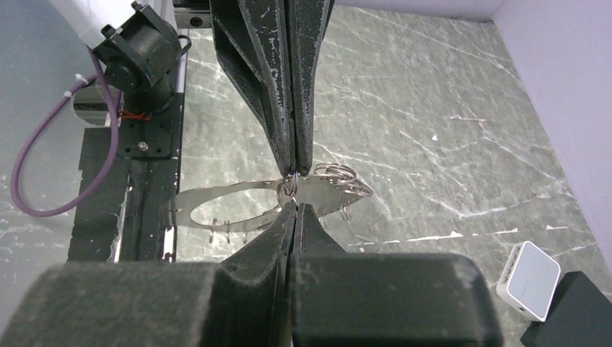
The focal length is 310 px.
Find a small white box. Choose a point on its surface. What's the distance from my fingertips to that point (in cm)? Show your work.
Where the fingertips would meet: at (299, 211), depth ≈ 14.9 cm
Small white box: at (532, 270), depth ≈ 48.0 cm
Ahead = object depth - fingertip depth = 48.0 - 14.9 = 33.1 cm
Right of the fingertips ≈ 34.8 cm
Down from the fingertips ≈ 13.4 cm
Distance = √(ahead² + right² + down²) = √(33.1² + 34.8² + 13.4²) = 49.9 cm
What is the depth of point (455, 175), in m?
0.550
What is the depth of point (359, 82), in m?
0.588
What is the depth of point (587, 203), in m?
0.574
